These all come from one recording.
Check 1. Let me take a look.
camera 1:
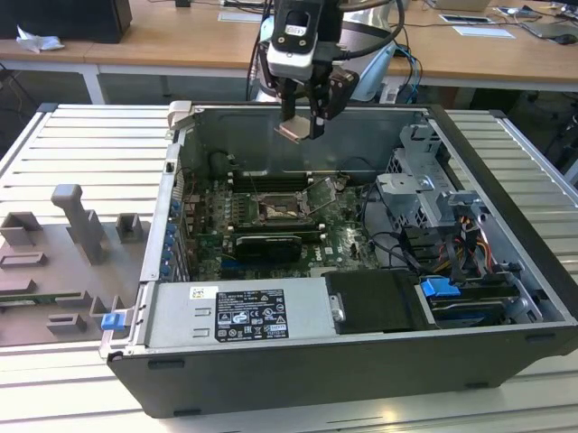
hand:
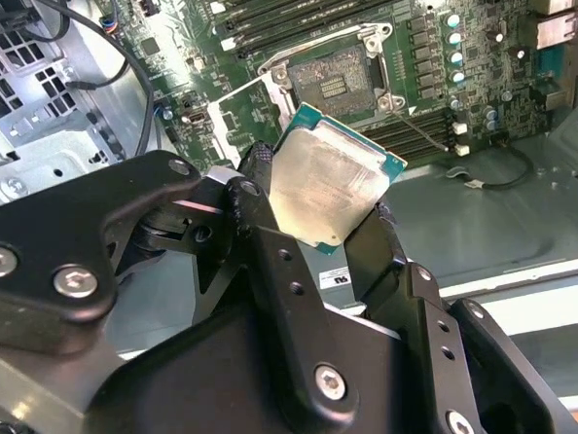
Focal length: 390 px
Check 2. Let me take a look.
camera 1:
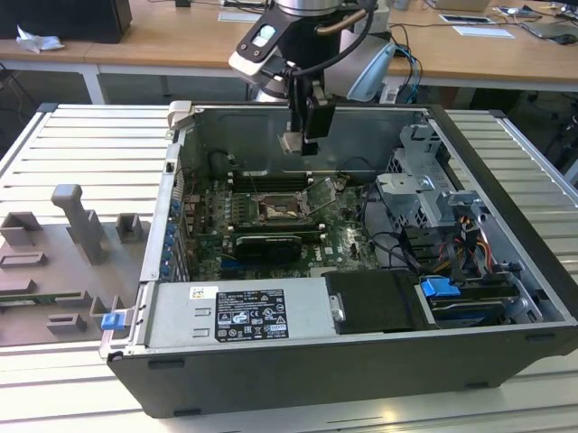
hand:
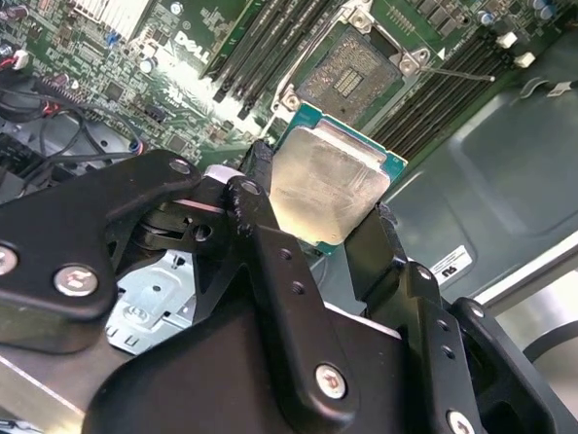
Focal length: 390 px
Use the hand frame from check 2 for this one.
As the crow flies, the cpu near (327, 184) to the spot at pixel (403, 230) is 6.5 in.
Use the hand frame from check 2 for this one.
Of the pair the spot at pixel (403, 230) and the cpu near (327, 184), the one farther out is the spot at pixel (403, 230).
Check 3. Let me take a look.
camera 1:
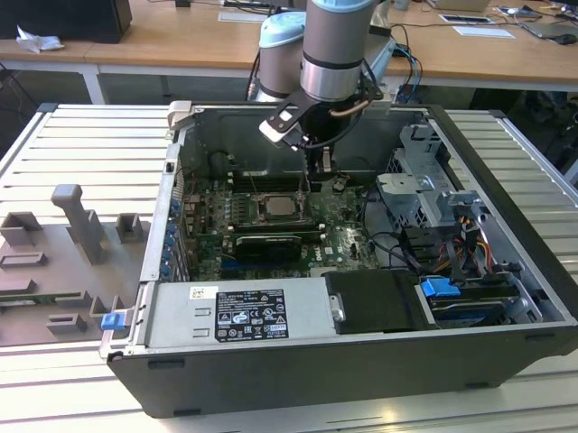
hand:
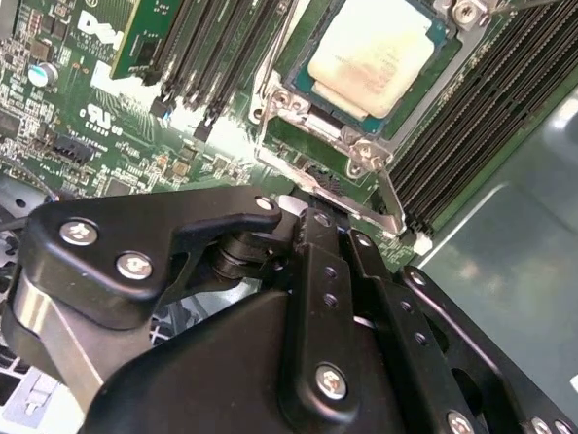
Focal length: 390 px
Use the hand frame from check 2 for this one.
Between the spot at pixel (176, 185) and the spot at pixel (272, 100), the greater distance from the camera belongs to the spot at pixel (272, 100).
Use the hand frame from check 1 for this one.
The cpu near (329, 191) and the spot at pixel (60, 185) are 3.5 in apart.
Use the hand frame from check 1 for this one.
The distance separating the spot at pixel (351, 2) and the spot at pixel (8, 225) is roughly 10.5 in.
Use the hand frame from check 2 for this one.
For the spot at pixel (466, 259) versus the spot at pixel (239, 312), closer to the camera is the spot at pixel (239, 312).
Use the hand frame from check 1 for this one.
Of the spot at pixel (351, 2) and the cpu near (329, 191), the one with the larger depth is the spot at pixel (351, 2).
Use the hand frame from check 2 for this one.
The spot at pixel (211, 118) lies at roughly 11.7 in from the camera.
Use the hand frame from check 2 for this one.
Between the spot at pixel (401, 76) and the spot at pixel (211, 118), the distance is 5.6 in.
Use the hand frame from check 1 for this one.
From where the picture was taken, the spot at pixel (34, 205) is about 2.7 in away.
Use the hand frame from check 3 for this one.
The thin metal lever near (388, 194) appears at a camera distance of 7.5 in.
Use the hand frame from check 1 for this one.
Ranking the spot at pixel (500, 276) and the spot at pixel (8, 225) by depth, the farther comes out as the spot at pixel (500, 276).
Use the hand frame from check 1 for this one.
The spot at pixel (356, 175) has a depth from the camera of 5.5 in.
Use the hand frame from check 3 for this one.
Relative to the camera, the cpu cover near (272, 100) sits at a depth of 6.8 in.
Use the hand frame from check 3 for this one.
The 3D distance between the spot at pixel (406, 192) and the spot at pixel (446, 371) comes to 5.2 in.
